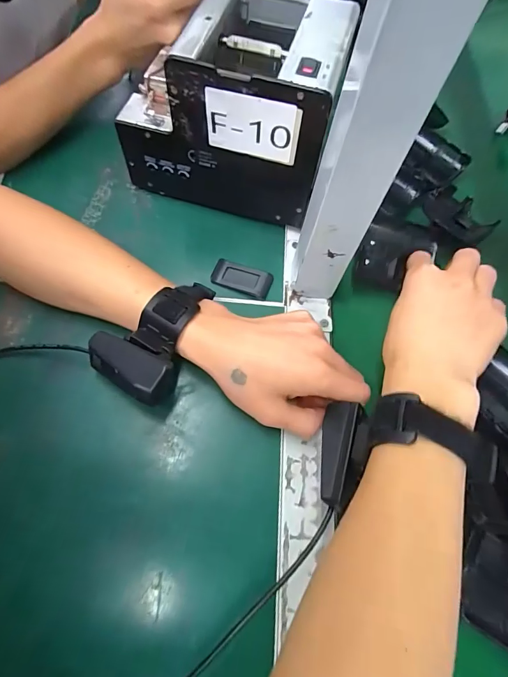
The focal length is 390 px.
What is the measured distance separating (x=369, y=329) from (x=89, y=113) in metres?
0.392

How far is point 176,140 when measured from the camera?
329 mm

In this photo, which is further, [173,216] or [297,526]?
[173,216]

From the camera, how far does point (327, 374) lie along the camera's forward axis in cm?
27.8

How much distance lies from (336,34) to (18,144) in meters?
0.346

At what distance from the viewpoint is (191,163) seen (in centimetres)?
34.7

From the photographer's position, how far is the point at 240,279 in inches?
14.37

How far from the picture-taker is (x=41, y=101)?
400 mm

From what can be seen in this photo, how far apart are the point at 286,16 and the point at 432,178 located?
0.216 metres

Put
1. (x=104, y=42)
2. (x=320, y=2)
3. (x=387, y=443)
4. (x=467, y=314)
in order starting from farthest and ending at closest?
1. (x=104, y=42)
2. (x=320, y=2)
3. (x=467, y=314)
4. (x=387, y=443)

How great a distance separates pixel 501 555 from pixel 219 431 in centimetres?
22.2

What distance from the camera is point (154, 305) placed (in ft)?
0.978

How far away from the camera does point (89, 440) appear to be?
334mm

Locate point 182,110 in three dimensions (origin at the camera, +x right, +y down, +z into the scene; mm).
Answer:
(-58, -183, 302)

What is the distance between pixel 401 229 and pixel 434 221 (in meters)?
0.033

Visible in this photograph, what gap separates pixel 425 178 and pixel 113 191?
33.2 cm

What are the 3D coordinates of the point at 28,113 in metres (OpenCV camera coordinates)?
(-0.242, -0.242, 0.403)

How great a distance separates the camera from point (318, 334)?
29.7 centimetres

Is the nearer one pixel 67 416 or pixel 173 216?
pixel 67 416

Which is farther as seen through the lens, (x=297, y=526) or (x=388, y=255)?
(x=388, y=255)

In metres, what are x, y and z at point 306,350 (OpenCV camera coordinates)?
(0.038, 0.008, 0.285)

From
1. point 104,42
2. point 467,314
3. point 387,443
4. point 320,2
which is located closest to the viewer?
point 387,443

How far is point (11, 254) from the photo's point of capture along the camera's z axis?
0.302 m
